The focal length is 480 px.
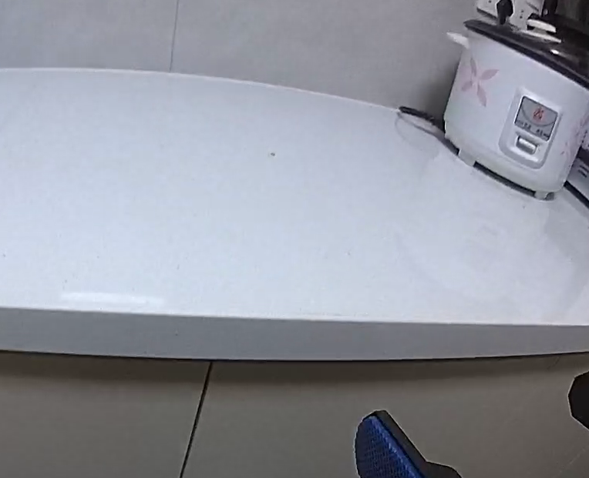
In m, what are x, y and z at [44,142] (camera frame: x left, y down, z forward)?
(0.241, -0.102, 0.416)

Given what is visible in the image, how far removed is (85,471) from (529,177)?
0.68 metres

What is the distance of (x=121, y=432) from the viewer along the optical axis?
0.35 meters

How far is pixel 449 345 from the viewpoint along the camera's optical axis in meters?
0.35

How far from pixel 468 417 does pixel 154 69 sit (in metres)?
0.65

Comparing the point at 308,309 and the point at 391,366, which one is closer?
the point at 308,309

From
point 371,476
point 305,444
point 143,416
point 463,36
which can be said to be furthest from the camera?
point 463,36

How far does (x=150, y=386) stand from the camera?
1.063 feet

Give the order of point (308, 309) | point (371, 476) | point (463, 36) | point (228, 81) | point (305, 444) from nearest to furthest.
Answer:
point (371, 476), point (308, 309), point (305, 444), point (463, 36), point (228, 81)

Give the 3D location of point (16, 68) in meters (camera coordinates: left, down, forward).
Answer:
(0.416, -0.287, 0.623)

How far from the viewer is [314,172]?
49.2 centimetres

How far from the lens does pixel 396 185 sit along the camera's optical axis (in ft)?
1.73

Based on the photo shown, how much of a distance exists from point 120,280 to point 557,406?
0.55m

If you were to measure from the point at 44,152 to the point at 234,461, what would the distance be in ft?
1.14

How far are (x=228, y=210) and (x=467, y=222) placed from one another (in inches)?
10.76

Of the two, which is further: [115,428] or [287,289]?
[115,428]

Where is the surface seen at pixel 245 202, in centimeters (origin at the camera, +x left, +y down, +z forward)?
(4.1, -3.1, 40.0)

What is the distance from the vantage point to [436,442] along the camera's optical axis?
48.3 cm

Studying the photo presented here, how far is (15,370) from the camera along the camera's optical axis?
0.28 metres

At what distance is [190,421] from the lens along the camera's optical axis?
1.180ft

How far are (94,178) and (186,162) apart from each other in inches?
3.73

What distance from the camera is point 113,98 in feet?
1.83

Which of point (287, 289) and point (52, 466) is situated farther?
point (52, 466)
